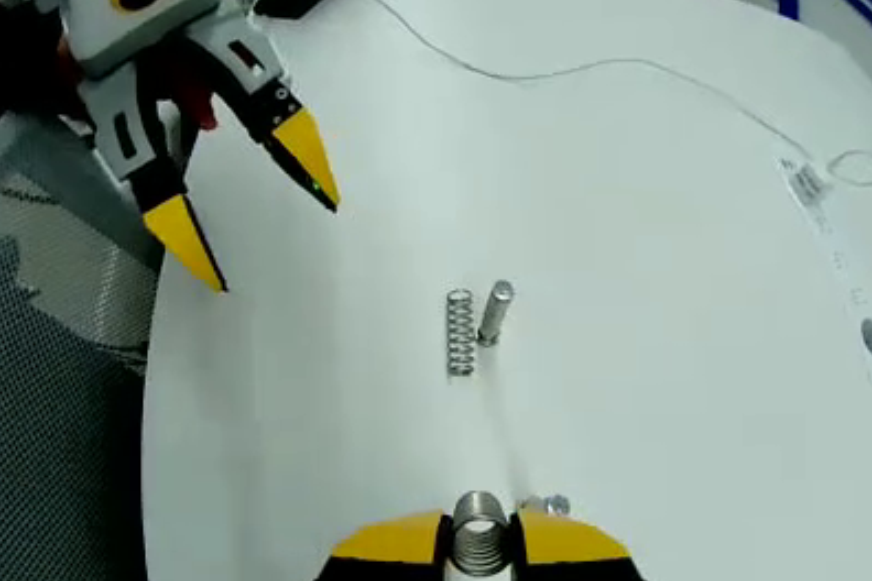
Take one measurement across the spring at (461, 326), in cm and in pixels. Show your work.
Real size ≈ 5.3 cm
Opposite edges: (461, 289), (461, 375)
Size in pixels = 375 - 289 = 86 px
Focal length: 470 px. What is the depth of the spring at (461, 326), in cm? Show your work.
Depth = focal length · real size / size in pixels = 470 · 5.3 / 86 = 29.0 cm
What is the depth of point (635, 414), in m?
0.27
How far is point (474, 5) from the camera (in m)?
0.48
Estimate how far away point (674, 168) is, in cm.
37.8
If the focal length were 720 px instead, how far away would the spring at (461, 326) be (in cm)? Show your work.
Depth = focal length · real size / size in pixels = 720 · 5.3 / 86 = 44.4 cm
